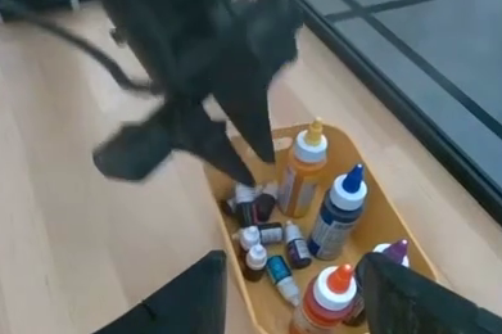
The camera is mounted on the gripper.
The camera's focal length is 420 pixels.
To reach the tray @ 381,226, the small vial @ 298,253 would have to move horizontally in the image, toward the right.
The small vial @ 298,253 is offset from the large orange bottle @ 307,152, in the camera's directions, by 0.00m left, 0.09m down and 0.03m forward.
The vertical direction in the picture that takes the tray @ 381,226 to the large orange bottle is up.
